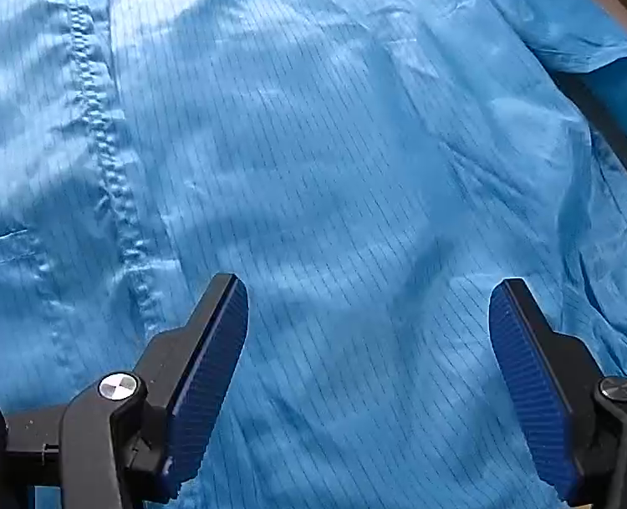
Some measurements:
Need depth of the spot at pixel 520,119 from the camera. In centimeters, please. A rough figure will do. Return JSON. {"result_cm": 30}
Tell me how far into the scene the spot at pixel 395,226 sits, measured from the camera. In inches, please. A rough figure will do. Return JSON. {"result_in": 10}
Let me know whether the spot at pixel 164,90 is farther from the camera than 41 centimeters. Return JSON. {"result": false}
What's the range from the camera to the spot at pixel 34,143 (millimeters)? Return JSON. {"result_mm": 217}
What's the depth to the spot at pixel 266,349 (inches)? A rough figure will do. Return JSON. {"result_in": 9}
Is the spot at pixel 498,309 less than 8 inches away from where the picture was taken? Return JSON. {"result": true}
